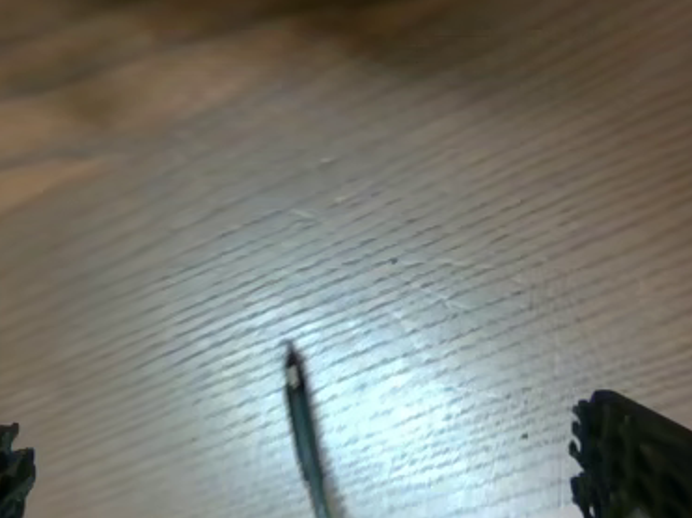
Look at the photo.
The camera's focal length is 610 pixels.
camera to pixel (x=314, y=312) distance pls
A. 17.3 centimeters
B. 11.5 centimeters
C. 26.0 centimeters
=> A
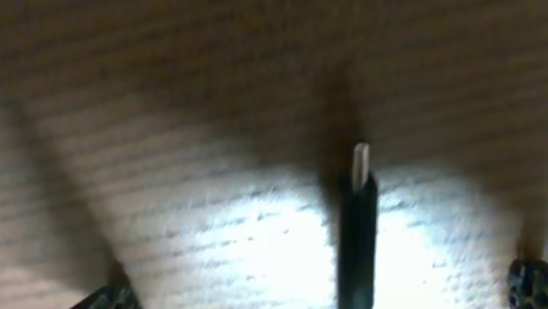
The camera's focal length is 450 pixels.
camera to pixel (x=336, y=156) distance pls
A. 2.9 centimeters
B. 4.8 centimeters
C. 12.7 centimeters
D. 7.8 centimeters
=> D
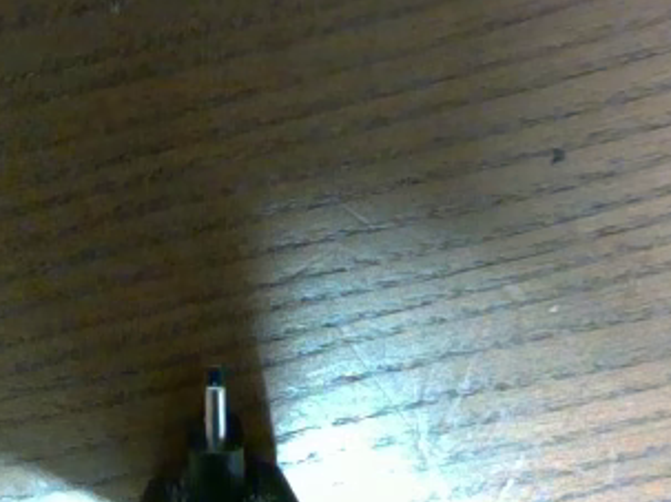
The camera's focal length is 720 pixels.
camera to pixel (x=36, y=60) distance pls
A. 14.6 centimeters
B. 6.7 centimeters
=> B
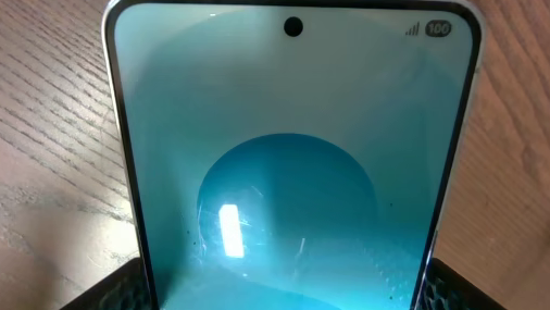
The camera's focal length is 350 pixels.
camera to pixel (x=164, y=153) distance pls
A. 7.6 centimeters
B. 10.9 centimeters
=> A
